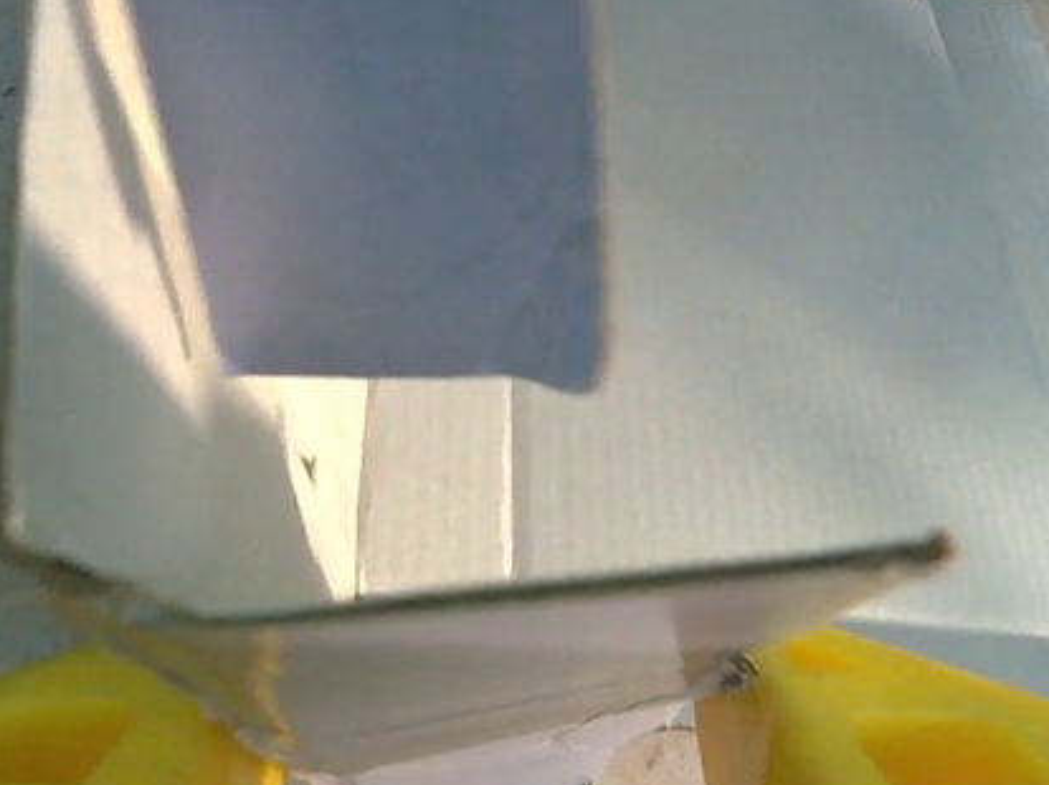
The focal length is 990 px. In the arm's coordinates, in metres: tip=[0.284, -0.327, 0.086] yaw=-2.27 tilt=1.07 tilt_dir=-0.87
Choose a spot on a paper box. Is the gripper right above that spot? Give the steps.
Paper box: pixel (736, 272)
Spot straight below the gripper: (358, 760)
Offset right in the image ≈ 0.078 m
Offset up in the image ≈ 0.103 m
Image right, in the arm's axes = (cos(yaw), sin(yaw)) = (cos(-2.27), sin(-2.27)) = (-0.644, -0.765)
Image up, in the arm's axes = (-sin(yaw), cos(yaw)) = (0.765, -0.644)
Move = offset right × image right + offset up × image up = 0.078 × (-0.644, -0.765) + 0.103 × (0.765, -0.644) = (0.029, -0.126) m
New position = tip + move = (0.284, -0.327) + (0.029, -0.126) = (0.313, -0.453) m
Length of the move = √(0.029² + (-0.126)²) = 0.129 m
Lined up (within 0.02 m)? 0.129 ≥ 0.02, so no
